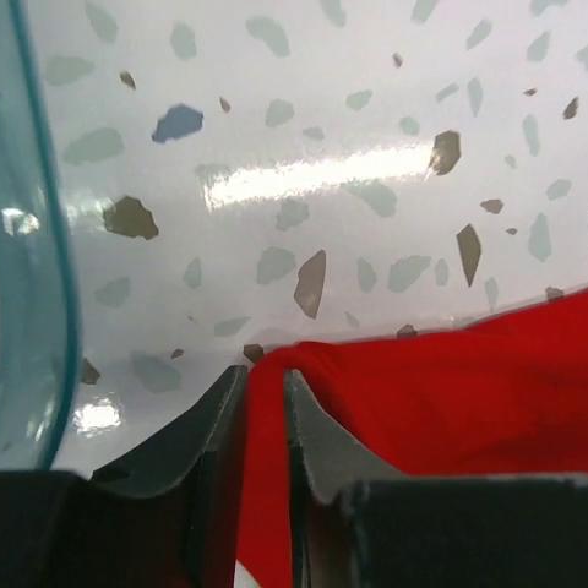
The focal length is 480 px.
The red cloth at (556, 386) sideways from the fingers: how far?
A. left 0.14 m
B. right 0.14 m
B.
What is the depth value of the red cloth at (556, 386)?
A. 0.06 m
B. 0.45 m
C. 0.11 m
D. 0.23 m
D.
